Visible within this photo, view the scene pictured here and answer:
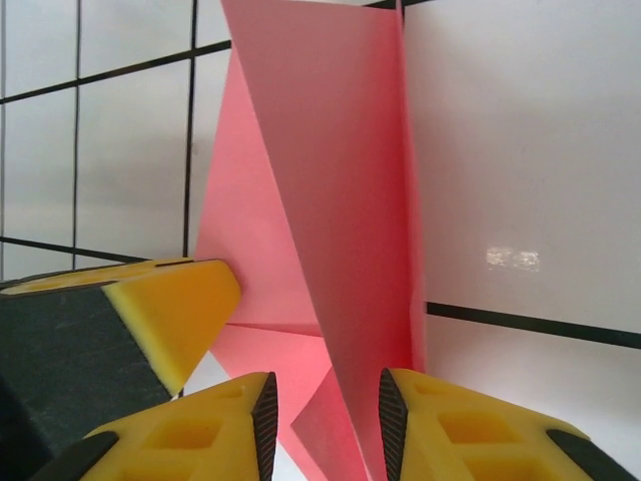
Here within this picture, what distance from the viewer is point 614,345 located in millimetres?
103

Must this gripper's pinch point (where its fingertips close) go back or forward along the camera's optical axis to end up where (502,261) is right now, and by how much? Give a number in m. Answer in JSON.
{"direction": "forward", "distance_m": 0.023}

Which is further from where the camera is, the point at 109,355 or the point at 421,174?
the point at 421,174

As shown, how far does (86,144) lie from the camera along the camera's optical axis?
0.229 m

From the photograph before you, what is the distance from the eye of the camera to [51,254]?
25.3 centimetres

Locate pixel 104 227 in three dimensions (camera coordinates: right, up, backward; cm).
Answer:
(-12.1, 0.9, -22.1)

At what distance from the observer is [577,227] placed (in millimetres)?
107

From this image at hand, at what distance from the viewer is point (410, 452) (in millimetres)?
69

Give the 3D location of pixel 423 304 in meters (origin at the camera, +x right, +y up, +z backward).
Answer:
(0.034, -0.019, -0.129)

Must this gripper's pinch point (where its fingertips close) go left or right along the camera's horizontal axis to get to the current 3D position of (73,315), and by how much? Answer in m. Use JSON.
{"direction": "left", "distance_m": 0.065}

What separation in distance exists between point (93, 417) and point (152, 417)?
47mm

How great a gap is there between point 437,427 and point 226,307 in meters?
0.081

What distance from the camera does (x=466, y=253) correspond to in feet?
0.400

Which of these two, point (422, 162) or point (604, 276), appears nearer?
point (604, 276)

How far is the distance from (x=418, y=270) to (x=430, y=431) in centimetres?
6.9

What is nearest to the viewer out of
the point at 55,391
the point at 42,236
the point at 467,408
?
the point at 467,408

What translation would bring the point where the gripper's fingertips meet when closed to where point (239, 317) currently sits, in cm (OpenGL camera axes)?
(-3.1, 0.8, -5.0)

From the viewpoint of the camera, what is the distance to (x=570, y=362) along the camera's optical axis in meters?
0.108

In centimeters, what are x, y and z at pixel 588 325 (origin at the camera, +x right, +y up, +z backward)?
(7.2, -2.2, -10.6)

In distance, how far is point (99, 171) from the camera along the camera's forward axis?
22.3 cm

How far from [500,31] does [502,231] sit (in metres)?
0.059

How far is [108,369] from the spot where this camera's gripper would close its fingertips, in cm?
5.8

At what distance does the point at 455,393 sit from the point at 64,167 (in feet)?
0.854

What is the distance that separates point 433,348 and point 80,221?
0.214 m

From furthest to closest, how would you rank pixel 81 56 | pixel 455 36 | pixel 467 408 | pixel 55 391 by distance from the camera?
pixel 81 56 > pixel 455 36 > pixel 55 391 > pixel 467 408

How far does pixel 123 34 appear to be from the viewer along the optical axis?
209mm

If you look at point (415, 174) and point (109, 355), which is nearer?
point (109, 355)
